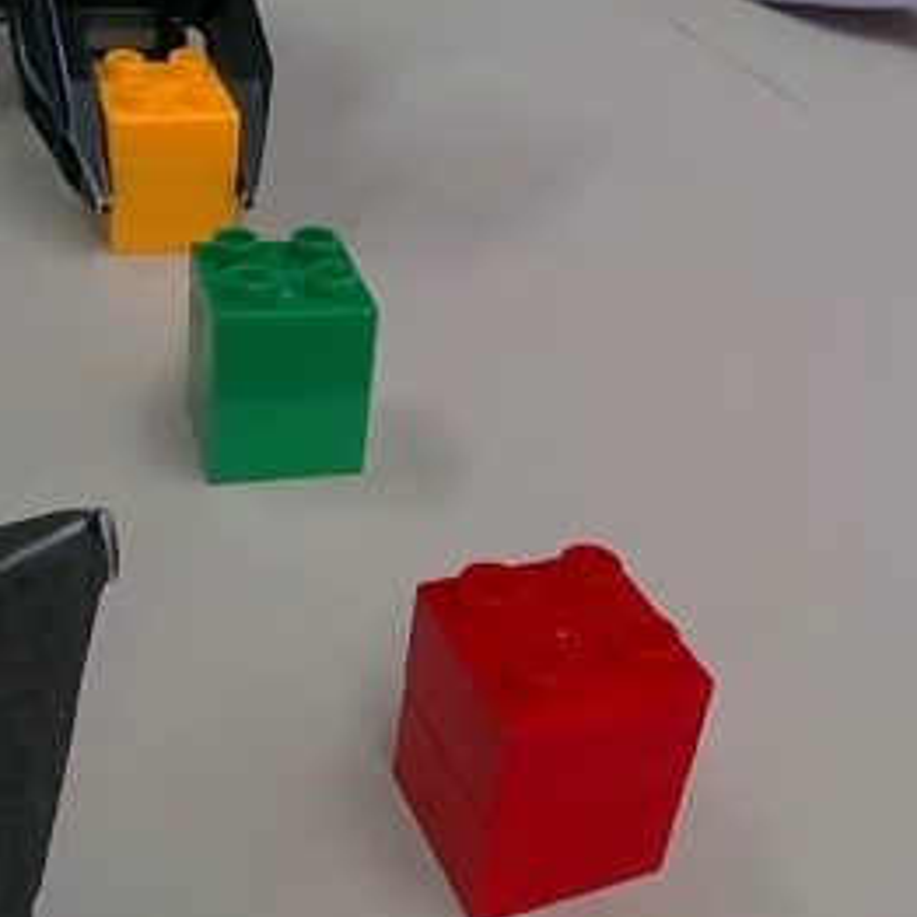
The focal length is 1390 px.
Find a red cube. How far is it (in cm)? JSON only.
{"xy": [554, 726], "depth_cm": 17.6}
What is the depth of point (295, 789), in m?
0.21
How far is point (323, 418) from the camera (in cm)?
26.8
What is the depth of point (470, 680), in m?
0.18
